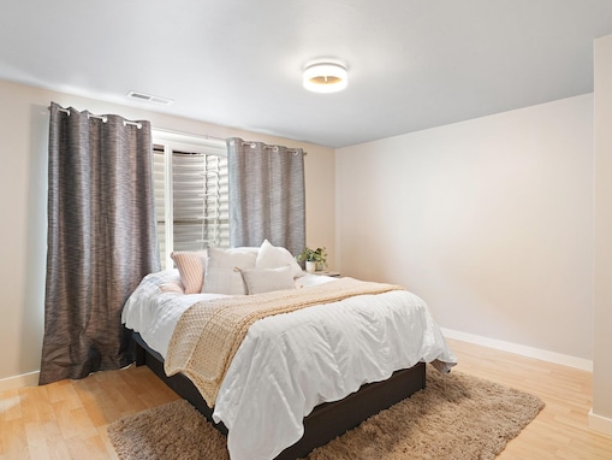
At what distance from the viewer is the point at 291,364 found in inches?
77.9

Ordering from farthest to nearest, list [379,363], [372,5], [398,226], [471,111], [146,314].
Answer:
[398,226] > [471,111] > [146,314] > [379,363] > [372,5]

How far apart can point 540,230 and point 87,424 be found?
12.9 ft

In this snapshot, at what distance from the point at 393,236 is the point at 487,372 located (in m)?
1.93

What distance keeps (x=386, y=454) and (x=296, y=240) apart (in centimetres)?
292

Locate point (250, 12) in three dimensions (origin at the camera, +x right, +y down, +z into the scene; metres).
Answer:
(-0.29, -1.14, 1.98)

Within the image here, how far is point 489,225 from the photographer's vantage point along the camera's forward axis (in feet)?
12.5

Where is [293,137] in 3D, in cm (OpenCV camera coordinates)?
(-15, -116, 473)

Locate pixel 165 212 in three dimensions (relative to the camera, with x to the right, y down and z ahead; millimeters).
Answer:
(-1422, -178, 3869)

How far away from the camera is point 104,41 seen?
2297mm

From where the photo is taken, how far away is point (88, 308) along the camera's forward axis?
10.5 ft

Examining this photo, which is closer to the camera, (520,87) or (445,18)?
(445,18)

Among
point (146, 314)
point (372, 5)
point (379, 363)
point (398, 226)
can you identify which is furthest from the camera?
point (398, 226)

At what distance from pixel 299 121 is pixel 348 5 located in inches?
81.9

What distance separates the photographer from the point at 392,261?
15.5 ft

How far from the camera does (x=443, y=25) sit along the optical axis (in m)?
2.09

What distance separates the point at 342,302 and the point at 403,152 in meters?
2.66

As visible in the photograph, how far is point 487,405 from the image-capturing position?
2593 millimetres

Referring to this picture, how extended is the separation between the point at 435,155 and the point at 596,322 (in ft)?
7.95

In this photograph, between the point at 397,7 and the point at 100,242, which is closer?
the point at 397,7

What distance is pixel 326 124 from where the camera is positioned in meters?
4.11

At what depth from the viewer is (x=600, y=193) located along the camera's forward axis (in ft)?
7.34

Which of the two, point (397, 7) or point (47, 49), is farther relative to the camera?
point (47, 49)
